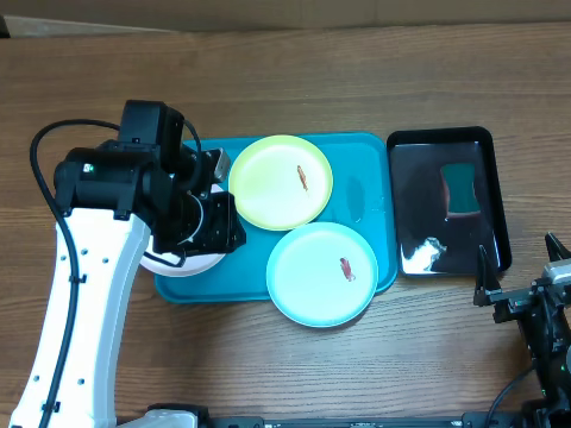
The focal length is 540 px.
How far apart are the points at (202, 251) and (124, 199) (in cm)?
18.7
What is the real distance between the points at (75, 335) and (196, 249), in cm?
21.9
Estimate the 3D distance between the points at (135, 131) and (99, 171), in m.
0.09
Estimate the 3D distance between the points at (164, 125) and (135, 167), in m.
0.11
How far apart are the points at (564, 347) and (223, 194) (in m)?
0.42
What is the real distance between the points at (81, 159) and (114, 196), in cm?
4.8
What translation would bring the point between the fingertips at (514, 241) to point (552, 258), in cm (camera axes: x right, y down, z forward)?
5.3, 2.3, 0.2
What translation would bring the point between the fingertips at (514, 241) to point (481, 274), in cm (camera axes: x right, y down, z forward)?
-4.8, 4.3, -0.6
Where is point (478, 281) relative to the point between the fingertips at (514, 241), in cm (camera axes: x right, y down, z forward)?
-5.1, 5.3, -0.6
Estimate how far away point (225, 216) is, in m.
0.61
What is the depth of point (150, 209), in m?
0.48
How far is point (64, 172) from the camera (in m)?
0.46
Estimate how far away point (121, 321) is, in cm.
45.4
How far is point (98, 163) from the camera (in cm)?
45.9
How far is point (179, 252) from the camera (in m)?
0.63
